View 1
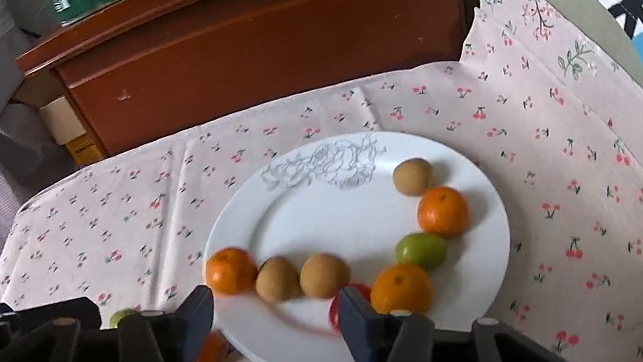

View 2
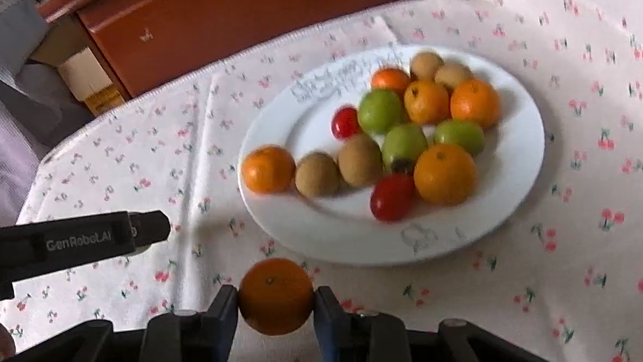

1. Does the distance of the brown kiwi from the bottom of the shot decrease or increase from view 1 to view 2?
Increase
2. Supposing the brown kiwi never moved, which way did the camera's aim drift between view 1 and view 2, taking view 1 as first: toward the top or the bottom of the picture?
The bottom
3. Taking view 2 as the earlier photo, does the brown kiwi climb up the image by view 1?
No
